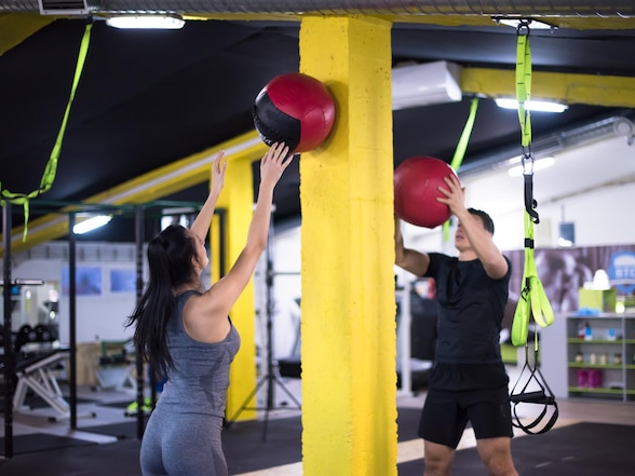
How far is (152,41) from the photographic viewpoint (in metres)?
6.57

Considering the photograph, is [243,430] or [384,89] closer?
[384,89]

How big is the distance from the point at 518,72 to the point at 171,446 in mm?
2162

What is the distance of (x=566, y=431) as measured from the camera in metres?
7.85

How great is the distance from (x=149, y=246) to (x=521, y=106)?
5.82ft

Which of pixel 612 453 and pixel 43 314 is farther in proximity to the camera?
pixel 43 314

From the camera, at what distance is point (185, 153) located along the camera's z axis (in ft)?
31.9

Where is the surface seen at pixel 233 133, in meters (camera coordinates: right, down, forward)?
(-0.85, -1.06, 9.22)

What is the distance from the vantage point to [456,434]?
153 inches

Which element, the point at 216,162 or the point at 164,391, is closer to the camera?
the point at 164,391

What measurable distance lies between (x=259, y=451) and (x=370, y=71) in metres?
3.73

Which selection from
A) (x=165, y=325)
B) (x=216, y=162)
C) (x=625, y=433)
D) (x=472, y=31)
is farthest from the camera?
(x=625, y=433)

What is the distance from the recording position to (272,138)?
394 centimetres

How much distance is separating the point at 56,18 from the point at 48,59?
1059 millimetres

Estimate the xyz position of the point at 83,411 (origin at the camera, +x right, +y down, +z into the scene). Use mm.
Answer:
(-2488, 1850, 9663)

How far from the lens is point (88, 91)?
759 centimetres

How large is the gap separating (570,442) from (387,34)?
14.0 feet

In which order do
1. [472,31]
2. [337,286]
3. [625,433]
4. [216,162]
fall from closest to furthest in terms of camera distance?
[216,162], [337,286], [472,31], [625,433]

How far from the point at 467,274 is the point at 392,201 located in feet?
1.90

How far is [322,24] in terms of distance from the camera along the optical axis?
4262 millimetres

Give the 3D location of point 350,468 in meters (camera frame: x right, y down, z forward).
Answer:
(0.15, 1.04, 4.08)

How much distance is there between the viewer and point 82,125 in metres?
8.53

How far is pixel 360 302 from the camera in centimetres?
414
